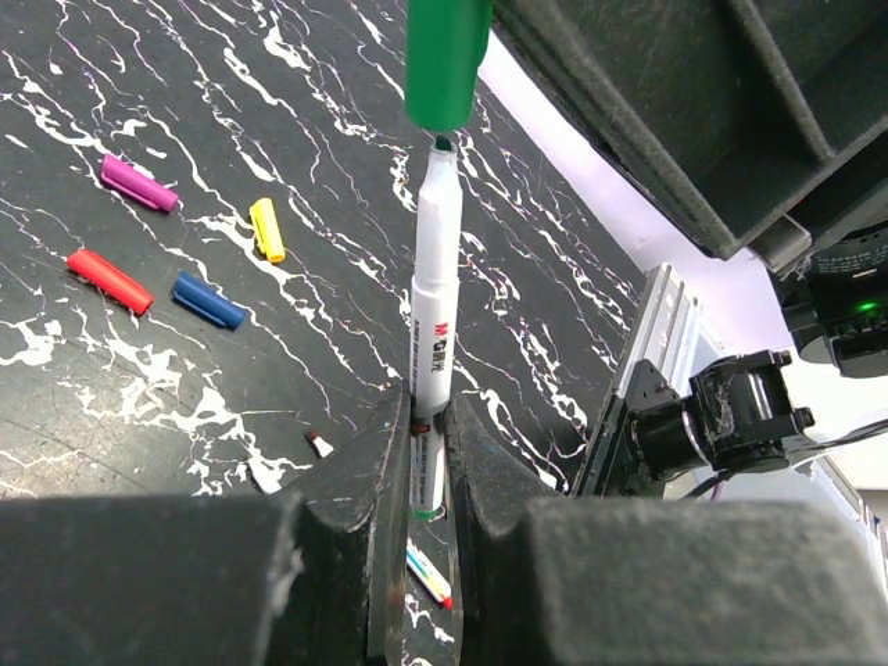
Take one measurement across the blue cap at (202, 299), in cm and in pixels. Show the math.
Physical size ≈ 3.9 cm
Edges: (175, 283), (240, 321)
Apparent size = √((240 − 175)² + (321 − 283)²) = 75 px
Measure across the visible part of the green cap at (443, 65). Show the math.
Physical size ≈ 1.0 cm
Edges: (407, 64), (479, 66)
Apparent size = √((479 − 407)² + (66 − 64)²) = 72 px
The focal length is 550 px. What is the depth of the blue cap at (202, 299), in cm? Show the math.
Distance = focal length × physical size ÷ apparent size = 550 × 3.9 ÷ 75 = 28.6 cm
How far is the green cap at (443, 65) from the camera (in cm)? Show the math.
Distance = focal length × physical size ÷ apparent size = 550 × 1.0 ÷ 72 = 7.6 cm
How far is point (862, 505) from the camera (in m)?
0.814
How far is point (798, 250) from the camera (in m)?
0.112
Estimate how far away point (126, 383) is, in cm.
26.8
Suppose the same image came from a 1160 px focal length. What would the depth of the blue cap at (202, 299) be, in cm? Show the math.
Distance = focal length × physical size ÷ apparent size = 1160 × 3.9 ÷ 75 = 60.3 cm
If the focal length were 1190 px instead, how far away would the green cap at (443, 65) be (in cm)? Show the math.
Distance = focal length × physical size ÷ apparent size = 1190 × 1.0 ÷ 72 = 16.5 cm
